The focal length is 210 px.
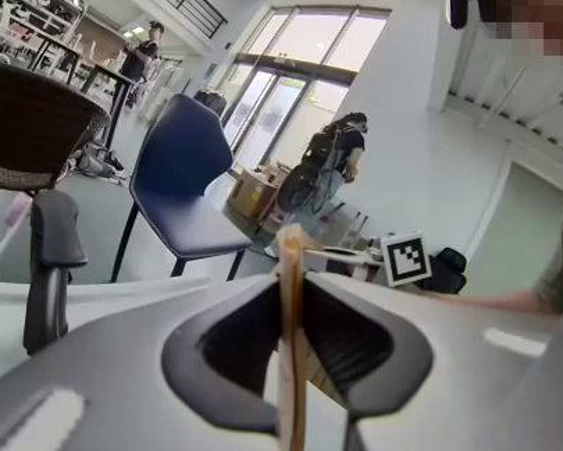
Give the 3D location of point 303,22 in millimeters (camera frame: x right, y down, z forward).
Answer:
(485, -4390, 3228)

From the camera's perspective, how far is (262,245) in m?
2.066

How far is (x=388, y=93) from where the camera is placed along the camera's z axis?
2291mm

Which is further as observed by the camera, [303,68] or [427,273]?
[303,68]

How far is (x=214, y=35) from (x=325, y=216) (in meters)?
5.980

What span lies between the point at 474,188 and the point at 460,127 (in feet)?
2.552

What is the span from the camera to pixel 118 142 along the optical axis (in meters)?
2.188

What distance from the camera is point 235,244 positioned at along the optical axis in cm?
78.8

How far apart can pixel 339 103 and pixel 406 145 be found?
4.356 feet

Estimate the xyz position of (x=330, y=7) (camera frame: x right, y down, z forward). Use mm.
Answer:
(1065, -4597, 2900)

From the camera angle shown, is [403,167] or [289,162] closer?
[403,167]

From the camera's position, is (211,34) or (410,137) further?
(211,34)

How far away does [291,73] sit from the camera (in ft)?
10.861

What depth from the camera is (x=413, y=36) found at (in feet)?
6.568

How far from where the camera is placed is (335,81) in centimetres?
286.3

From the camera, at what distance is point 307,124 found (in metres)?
3.159

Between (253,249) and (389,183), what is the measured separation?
5.864 feet
